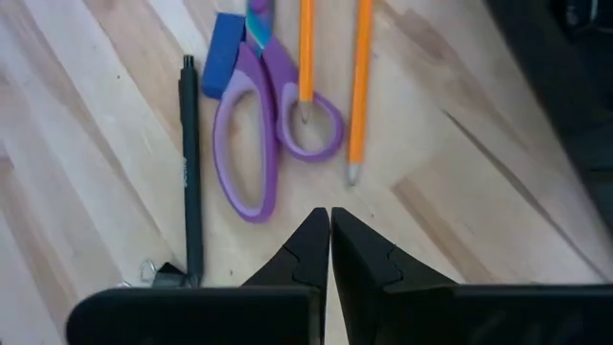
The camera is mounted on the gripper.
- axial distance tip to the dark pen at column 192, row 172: 8.2 cm
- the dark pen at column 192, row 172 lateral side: left
